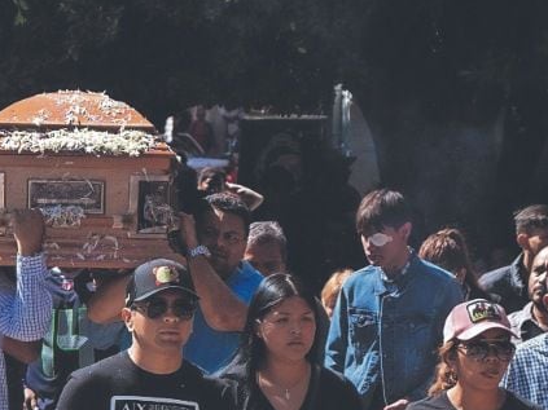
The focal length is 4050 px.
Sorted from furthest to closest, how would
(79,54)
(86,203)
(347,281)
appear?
(79,54) > (347,281) > (86,203)

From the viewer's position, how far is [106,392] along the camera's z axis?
13270mm

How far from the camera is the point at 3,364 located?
16387mm

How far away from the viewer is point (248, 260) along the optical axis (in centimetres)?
1938

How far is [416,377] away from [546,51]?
44.9 ft

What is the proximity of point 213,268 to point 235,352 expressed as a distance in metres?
0.47

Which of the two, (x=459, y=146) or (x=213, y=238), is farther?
(x=459, y=146)

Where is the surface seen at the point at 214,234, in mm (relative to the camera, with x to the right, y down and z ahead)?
(-267, 134, 18204)

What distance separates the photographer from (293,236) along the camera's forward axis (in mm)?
33459

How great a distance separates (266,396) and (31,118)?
119 inches

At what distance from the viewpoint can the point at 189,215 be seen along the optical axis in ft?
56.0

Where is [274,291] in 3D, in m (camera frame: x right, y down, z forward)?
(0.00, 0.30, 14.00)

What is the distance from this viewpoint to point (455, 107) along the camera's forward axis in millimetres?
35053

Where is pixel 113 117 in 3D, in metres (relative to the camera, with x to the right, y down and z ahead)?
(-0.67, -0.37, 16.82)

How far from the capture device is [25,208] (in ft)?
52.2

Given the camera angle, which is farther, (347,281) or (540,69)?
(540,69)

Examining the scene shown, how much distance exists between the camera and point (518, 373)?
51.5 feet

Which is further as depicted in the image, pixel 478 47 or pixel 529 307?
pixel 478 47

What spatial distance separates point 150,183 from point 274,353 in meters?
2.45

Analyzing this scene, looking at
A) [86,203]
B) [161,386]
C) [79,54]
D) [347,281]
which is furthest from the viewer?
[79,54]

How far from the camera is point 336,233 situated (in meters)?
33.2

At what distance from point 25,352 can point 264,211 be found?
698 inches

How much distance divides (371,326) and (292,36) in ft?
44.1
